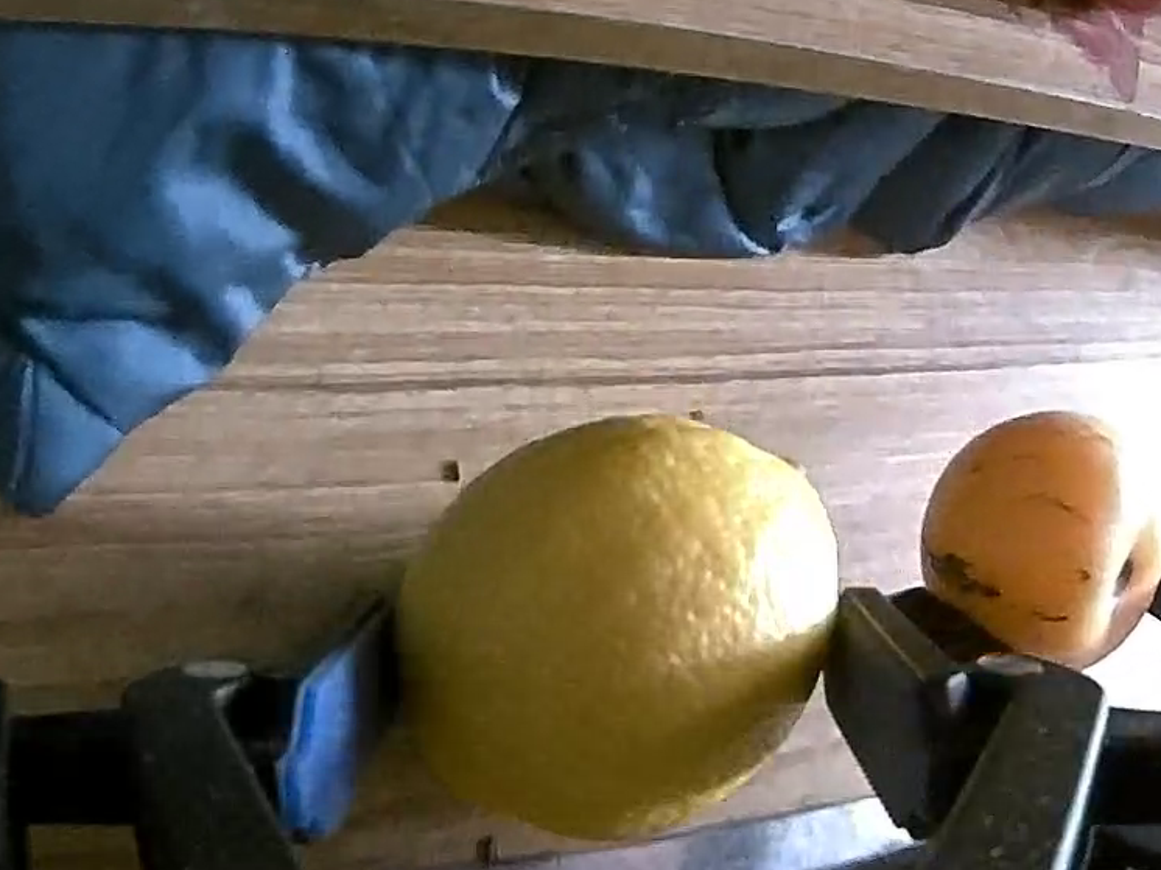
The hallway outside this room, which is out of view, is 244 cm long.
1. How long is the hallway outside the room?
The hallway is 244 cm long.
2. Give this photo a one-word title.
Grasp
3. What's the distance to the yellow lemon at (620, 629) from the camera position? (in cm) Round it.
12 cm
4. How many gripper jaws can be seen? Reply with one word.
Two
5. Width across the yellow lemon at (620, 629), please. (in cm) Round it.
5 cm
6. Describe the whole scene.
A black gripper has its jaws on either side of a large yellow citrus fruit above a wood-grain surface. A smooth orange round object with dark marks is to the right, and shiny blue fabric lies crumpled along the top and left. A wooden edge runs across the top of the view.
